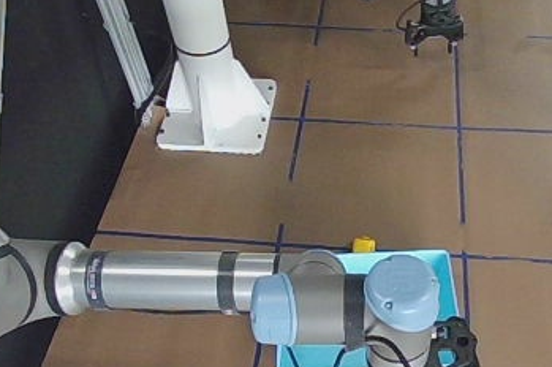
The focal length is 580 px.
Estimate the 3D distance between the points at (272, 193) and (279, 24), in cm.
66.0
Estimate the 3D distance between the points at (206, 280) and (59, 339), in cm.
57.1
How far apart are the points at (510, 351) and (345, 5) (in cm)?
121.2
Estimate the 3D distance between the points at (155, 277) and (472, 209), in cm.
79.4
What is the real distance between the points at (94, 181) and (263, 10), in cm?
74.5
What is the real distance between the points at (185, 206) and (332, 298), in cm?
82.7
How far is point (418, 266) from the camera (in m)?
0.588
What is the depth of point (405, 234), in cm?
127.0
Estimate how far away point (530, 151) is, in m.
1.421
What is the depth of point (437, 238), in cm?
126.5
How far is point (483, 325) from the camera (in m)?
1.144
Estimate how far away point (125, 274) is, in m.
0.718
